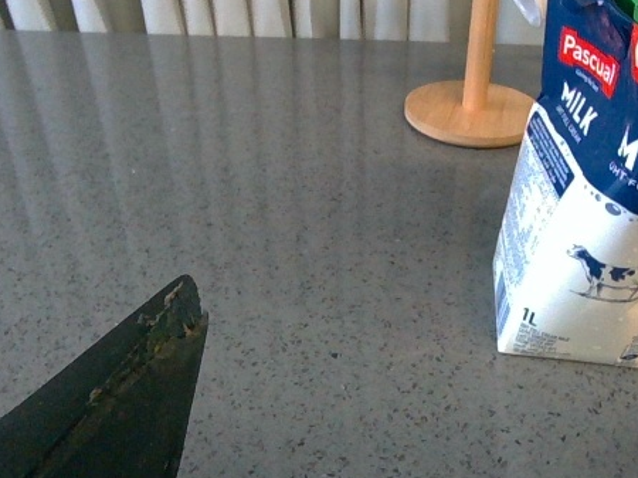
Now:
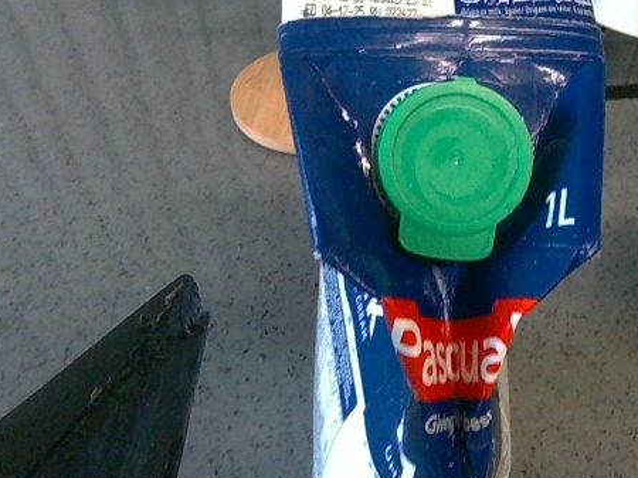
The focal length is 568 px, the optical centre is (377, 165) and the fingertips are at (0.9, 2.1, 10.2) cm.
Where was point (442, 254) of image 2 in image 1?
out of view
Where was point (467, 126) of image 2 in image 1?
out of view
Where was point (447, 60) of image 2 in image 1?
out of view
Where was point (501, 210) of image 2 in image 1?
out of view
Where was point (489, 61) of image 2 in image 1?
out of view
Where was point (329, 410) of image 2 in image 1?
[541, 208]
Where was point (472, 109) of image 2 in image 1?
out of view
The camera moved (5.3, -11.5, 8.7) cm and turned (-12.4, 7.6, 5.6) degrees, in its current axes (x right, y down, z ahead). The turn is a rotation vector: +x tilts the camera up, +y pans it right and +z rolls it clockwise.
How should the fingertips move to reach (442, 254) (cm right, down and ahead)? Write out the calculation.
Same point in image 1: out of view, so can't triangulate
Estimated depth ≈ 10.5 cm
Right of the camera = (x − centre x) × depth ÷ focal length = (442 − 377) × 10.5 ÷ 568 = 1.2 cm
Down from the camera = (y − centre y) × depth ÷ focal length = (254 − 165) × 10.5 ÷ 568 = 1.6 cm
Offset = (right, down, depth) − fingertips = (1.2, 1.6, 10.5) − (0.9, 2.1, 10.2) = (0.3, -0.5, 0.3) cm
Is that point where the fingertips would close? maybe
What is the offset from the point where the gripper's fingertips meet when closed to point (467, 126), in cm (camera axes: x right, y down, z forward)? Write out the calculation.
Same point in image 1: out of view, so can't triangulate
Estimated depth ≈ 10.2 cm
Right of the camera = (x − centre x) × depth ÷ focal length = (467 − 377) × 10.2 ÷ 568 = 1.6 cm
Down from the camera = (y − centre y) × depth ÷ focal length = (126 − 165) × 10.2 ÷ 568 = -0.7 cm
Offset = (right, down, depth) − fingertips = (1.6, -0.7, 10.2) − (0.9, 2.1, 10.2) = (0.7, -2.8, 0.0) cm
Is that point where the fingertips would close? no
